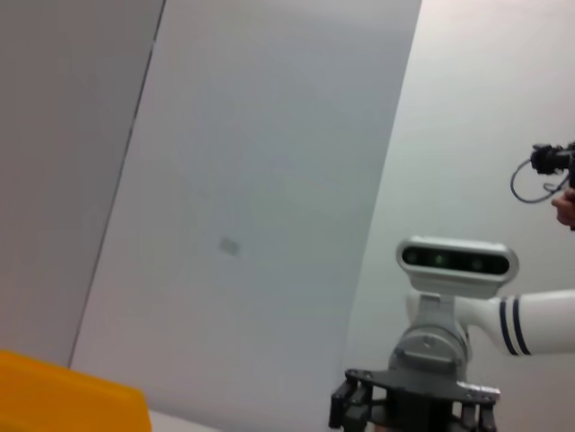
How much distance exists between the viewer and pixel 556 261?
2328mm

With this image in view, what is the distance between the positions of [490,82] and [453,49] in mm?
227

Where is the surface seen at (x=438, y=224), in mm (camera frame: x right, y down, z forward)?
(691, 26, 2412)

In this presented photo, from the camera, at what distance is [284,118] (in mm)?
870

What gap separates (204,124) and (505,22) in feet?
6.77

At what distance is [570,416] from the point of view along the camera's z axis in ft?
8.10

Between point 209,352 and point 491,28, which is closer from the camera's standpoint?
point 209,352

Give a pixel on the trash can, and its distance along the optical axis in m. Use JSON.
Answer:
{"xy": [72, 395], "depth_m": 0.496}

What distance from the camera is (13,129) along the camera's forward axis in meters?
0.62

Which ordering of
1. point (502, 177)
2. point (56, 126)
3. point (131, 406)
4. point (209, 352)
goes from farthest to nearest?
point (502, 177), point (209, 352), point (56, 126), point (131, 406)

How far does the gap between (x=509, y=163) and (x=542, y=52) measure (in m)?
0.51

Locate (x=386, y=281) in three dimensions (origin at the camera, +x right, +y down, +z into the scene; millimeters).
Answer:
(467, 278, 2430)

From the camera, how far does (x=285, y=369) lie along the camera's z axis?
0.82 metres

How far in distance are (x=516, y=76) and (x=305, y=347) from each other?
2042mm

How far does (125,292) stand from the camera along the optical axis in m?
0.86

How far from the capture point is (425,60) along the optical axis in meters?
2.49

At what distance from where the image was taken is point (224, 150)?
0.87 m

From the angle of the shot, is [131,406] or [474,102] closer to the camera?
[131,406]
